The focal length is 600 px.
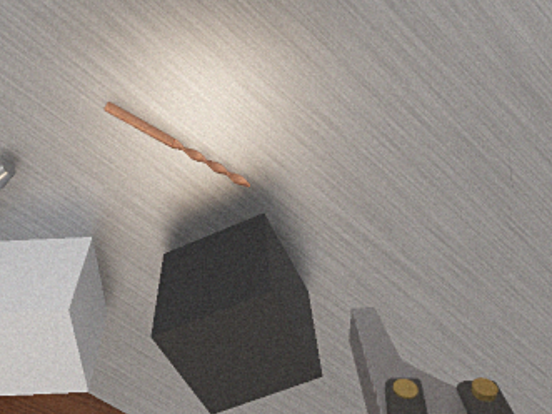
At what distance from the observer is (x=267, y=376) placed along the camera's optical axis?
234mm

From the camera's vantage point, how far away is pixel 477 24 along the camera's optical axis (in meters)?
0.21

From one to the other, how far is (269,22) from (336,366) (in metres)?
0.17

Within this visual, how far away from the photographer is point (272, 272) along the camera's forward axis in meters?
0.22

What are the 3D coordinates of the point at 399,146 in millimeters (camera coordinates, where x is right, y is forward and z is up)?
(48, 236, 24)

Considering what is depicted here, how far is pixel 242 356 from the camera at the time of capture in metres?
0.23

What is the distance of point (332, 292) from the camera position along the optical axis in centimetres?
27.6

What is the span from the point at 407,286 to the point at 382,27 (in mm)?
121

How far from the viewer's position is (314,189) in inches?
9.63

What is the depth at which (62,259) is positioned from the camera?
238 mm

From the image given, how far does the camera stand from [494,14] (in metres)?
0.21

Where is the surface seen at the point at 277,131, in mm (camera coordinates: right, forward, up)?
(1, 229, 29)

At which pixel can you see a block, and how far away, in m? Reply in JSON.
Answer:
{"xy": [235, 316], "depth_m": 0.216}
